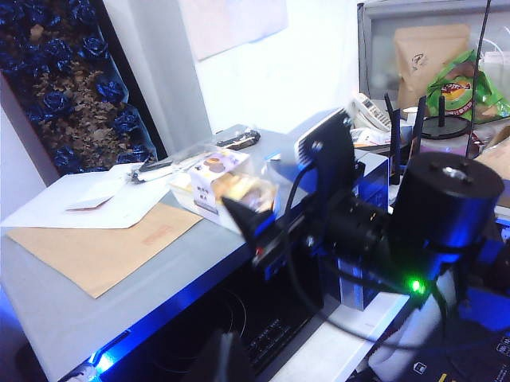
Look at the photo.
you're the gripper. is the brown envelope at (96, 251) less than 660 mm from your fingertips?
=> Yes
I want to know the distance between the gripper fingertips and the tub at (216, 179).
=> 286 mm
